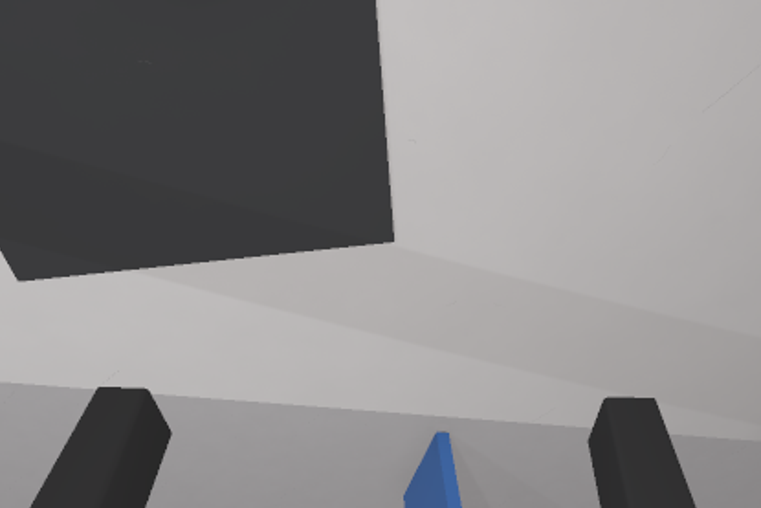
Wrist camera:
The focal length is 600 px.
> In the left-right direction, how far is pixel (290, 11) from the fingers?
7 cm left
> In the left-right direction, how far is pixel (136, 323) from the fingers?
21 cm left
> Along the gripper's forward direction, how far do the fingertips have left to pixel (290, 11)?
26 cm
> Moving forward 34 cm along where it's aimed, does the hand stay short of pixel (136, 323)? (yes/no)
no
